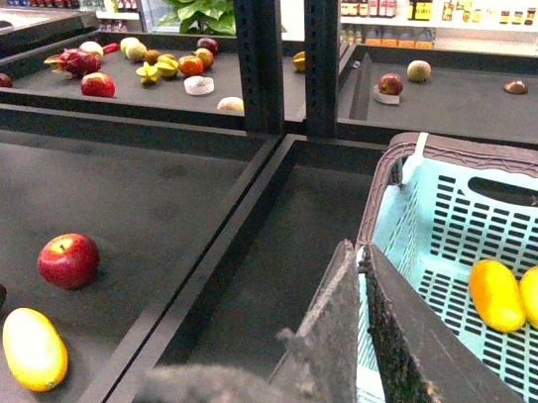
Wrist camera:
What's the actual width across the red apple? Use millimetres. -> 83 millimetres.
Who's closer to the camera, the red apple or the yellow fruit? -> The yellow fruit.
